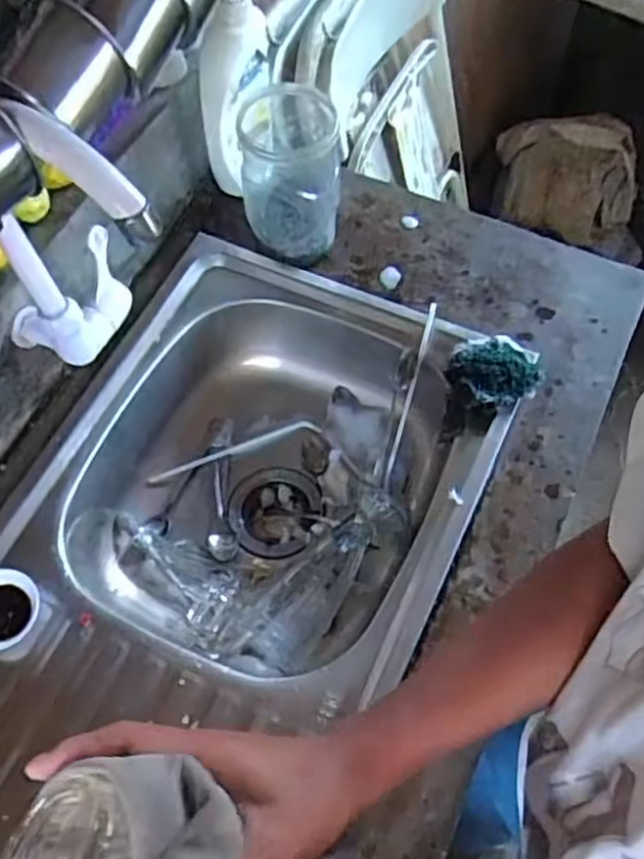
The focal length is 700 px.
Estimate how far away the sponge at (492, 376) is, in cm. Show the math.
Edges: (444, 372), (540, 371)
Actual size ≈ 9.5 cm
Size in pixels = √((540 − 444)² + (372 − 371)²) = 96 px
Distance from the camera = focal length × actual size ÷ size in pixels = 700 × 9.5 ÷ 96 = 69.3 cm
